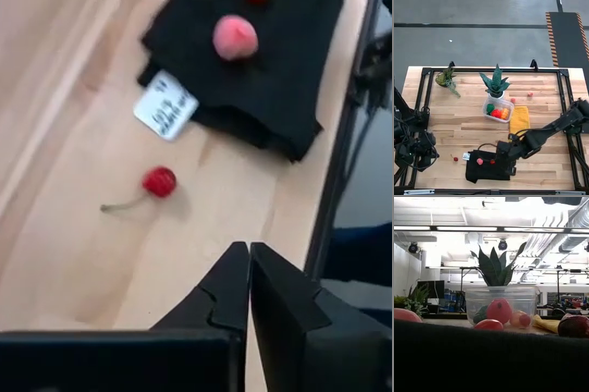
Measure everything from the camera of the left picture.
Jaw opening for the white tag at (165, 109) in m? About 0.039 m
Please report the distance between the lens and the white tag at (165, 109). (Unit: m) About 0.269 m
